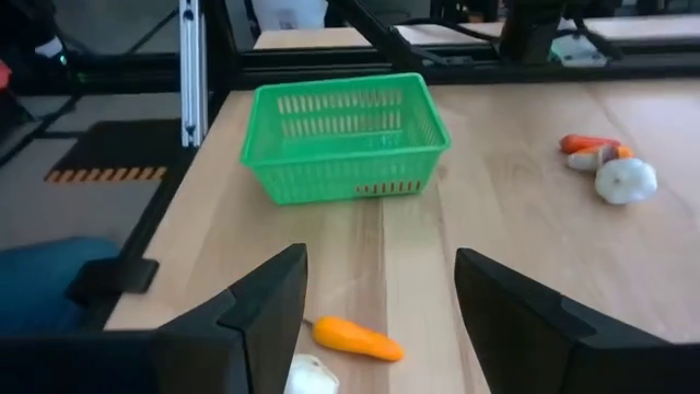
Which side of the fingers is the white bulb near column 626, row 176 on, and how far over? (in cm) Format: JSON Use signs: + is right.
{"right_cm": 19.6}
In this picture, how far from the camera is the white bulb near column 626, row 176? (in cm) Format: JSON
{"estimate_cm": 26.5}
